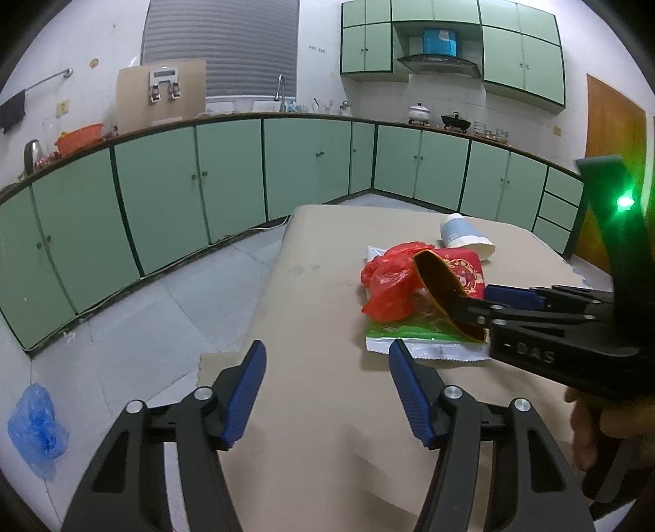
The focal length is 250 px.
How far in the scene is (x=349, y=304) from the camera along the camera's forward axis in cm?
24.6

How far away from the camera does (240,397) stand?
7.8 centimetres

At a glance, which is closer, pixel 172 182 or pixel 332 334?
pixel 332 334

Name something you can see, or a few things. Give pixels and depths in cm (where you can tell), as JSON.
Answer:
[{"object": "cabinets", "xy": [229, 176], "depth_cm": 123.7}, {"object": "green indicator lamp", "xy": [623, 201]}]

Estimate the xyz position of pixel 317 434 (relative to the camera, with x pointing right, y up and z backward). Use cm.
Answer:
(-0.6, -10.0, -13.8)

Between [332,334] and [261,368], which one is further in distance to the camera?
[332,334]

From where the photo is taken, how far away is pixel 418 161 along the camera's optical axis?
202.4cm

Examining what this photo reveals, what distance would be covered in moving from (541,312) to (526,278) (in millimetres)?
274

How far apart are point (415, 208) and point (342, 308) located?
2147 millimetres

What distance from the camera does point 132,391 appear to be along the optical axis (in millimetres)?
593

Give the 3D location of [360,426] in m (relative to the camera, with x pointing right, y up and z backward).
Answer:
(0.021, -0.097, -0.143)

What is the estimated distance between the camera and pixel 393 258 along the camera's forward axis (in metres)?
0.211

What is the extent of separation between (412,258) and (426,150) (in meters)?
2.212

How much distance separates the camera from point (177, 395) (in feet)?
2.059

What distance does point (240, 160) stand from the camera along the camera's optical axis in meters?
1.240

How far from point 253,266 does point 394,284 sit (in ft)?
3.742

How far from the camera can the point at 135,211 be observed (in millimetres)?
888

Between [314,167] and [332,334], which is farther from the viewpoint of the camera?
[314,167]
